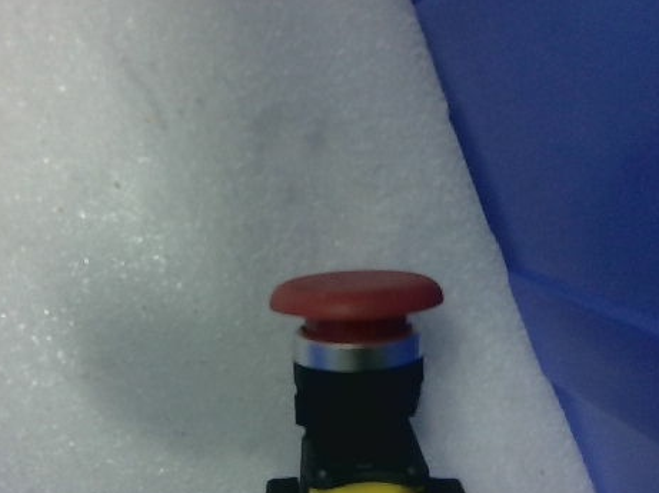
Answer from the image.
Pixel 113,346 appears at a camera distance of 0.18 m.
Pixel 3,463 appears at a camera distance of 0.18 m.
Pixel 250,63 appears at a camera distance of 0.17 m.
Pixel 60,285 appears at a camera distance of 0.17 m.
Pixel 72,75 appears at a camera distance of 0.16 m.
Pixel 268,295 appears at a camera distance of 0.18 m.
